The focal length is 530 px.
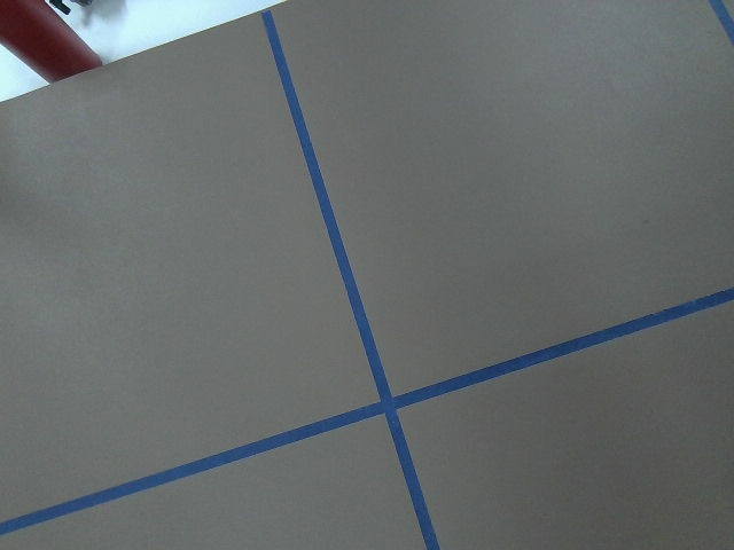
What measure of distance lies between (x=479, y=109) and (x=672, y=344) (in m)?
0.261

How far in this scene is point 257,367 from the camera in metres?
0.463

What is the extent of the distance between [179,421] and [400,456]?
7.58 inches

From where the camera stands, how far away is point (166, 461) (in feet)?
1.496

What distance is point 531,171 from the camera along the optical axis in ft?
1.555

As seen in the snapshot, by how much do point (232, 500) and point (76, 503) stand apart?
137 mm

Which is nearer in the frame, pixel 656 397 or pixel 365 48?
pixel 656 397

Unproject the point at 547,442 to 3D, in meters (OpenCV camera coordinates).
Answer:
(0.146, 0.134, 0.433)

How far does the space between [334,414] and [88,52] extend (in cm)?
50.9

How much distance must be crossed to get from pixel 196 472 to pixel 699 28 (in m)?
0.598

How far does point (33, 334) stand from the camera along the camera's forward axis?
0.486m

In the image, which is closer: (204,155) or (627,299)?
(627,299)

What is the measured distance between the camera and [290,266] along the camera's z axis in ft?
1.565

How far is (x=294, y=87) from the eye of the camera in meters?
0.508

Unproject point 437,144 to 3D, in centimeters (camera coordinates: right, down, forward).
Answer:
(6.4, -12.1, 48.6)

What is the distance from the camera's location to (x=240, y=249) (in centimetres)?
48.4

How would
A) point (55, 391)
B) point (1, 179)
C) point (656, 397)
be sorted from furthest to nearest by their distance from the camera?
point (1, 179)
point (55, 391)
point (656, 397)

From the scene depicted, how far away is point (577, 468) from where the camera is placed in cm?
42.7

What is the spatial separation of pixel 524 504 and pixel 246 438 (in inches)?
9.25

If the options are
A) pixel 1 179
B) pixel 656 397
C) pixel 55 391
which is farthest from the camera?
pixel 1 179

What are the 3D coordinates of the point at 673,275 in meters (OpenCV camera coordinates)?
(0.257, -0.002, 0.447)

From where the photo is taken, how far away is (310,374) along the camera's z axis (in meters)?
0.458

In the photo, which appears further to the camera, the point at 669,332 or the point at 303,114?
the point at 303,114
